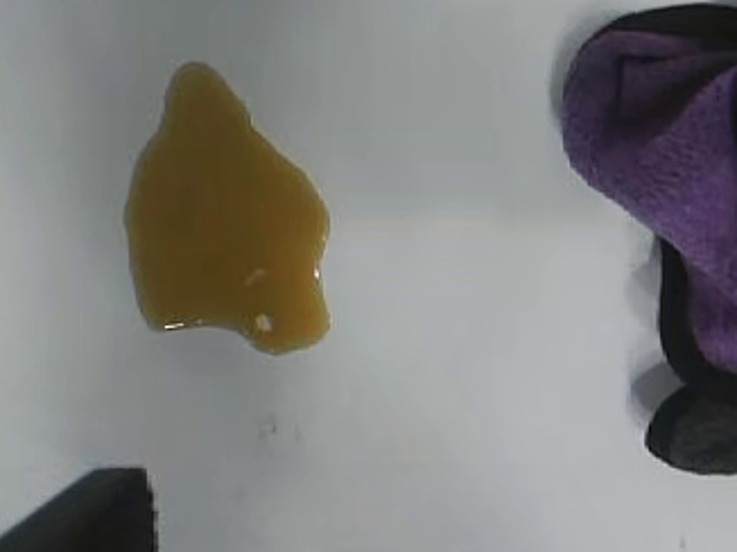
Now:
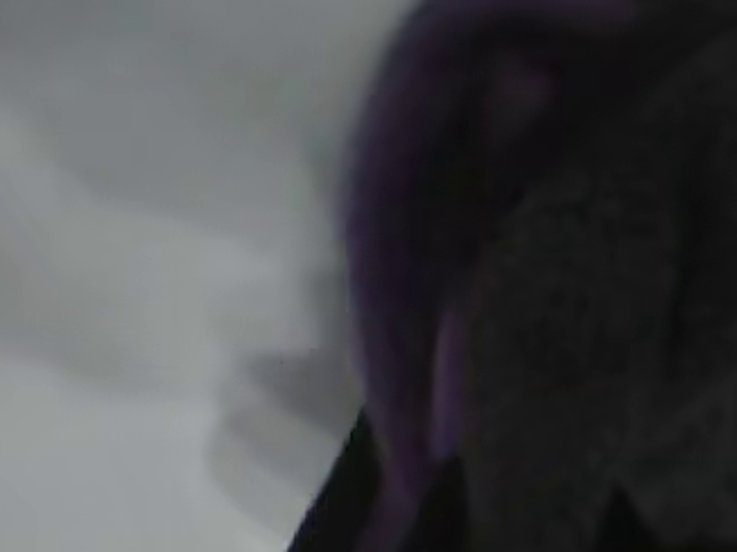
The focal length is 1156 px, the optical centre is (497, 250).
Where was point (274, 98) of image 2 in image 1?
[434, 113]
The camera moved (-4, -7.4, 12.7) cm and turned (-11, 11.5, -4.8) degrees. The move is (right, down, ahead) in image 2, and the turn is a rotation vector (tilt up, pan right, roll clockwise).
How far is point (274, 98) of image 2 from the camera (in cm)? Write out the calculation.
Same point in image 1: (434, 113)
Lens distortion: small
Corrected for the turn = (434, 113) rotated by (11, -11.5, 4.8) degrees = (209, -144)
Disparity in y = -144 - 98 = -242 px
Pixels from centre = -144 - 250 = -394 px
Depth = (focal length · move down - pixels from centre · move ahead) / disparity = (1156 · (-7.4) - (-394) · 12.7) / (-242) = (-8554.4 - (-5003.8)) / (-242) = -3550.6 / (-242) = 14.7 cm
